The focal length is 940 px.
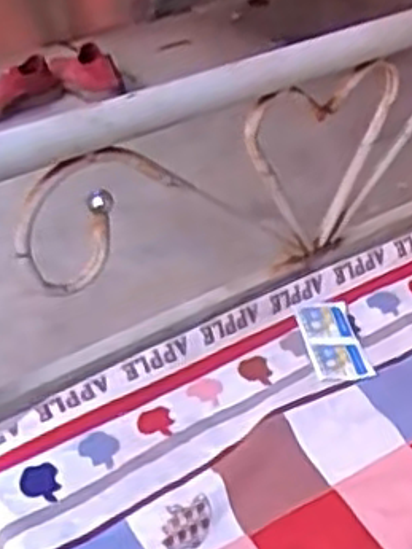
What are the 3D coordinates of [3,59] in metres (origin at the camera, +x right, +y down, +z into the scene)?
(-0.389, -0.414, 1.851)

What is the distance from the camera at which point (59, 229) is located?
68.0cm

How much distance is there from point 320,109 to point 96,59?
3.451ft

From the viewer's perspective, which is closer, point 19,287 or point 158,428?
point 158,428

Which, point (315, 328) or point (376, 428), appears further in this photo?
point (315, 328)

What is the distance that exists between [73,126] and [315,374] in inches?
10.68

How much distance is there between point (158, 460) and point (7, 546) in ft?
0.390

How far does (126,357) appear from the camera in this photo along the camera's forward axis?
732mm

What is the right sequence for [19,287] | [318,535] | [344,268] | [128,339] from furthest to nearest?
[19,287], [344,268], [128,339], [318,535]

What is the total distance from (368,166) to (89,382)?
1.104 feet

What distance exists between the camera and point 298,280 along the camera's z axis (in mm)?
815

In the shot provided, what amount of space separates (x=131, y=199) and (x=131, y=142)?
2.796 ft

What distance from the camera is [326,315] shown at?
2.623 feet

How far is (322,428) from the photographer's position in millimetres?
700

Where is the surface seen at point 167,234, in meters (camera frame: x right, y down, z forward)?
(-0.061, -0.064, 1.529)

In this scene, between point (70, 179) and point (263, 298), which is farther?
point (263, 298)

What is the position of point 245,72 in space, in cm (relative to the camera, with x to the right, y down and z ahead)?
(3.0, -15.1, 70.5)

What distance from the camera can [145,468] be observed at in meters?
0.667

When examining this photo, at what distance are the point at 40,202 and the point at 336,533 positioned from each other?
301 millimetres

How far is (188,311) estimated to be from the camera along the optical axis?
0.791 metres

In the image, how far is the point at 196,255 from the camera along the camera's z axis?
152.7cm

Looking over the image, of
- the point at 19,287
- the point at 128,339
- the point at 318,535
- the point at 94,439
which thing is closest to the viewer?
the point at 318,535

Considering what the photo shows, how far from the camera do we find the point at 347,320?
803 mm
